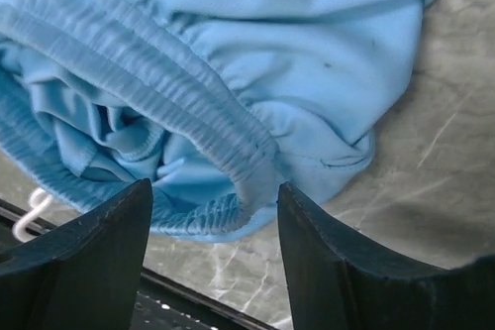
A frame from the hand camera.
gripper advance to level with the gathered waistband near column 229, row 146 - 3 centimeters
